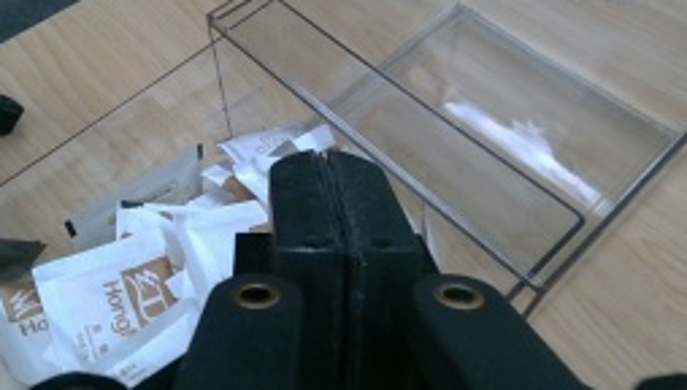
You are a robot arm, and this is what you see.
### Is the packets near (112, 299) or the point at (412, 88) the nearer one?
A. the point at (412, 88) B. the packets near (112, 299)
B.

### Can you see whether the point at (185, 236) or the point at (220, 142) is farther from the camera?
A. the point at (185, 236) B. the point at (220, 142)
B.

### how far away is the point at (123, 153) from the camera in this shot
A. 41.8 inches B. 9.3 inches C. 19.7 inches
B.

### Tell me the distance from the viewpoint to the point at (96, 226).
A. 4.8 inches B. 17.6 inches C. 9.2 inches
C.

